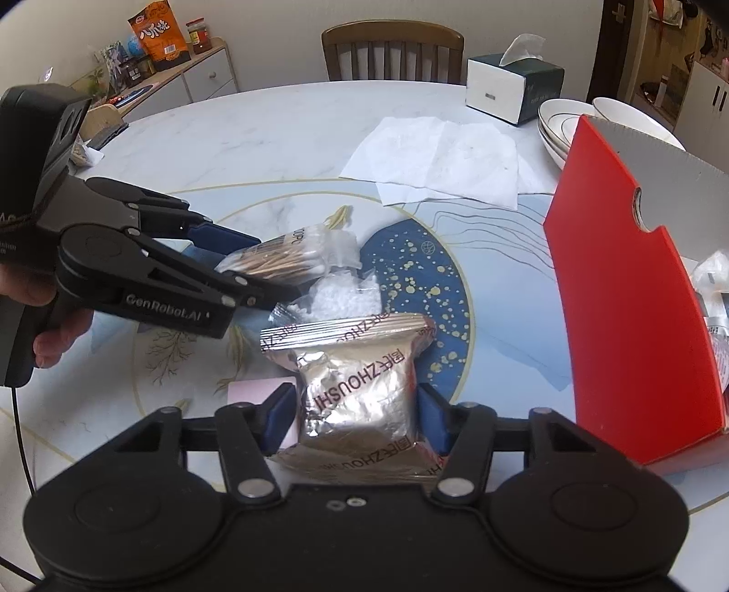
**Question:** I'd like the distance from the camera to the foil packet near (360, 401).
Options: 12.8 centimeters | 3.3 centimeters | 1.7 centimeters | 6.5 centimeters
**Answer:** 12.8 centimeters

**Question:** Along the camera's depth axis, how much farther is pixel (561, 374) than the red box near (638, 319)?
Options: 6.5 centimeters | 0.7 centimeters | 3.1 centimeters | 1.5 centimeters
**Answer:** 6.5 centimeters

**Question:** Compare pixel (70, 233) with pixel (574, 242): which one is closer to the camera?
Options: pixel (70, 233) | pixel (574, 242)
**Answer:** pixel (70, 233)

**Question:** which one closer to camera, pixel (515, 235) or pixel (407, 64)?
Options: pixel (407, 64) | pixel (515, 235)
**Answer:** pixel (515, 235)

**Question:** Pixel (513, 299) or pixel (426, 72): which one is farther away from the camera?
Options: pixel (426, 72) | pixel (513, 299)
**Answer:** pixel (426, 72)

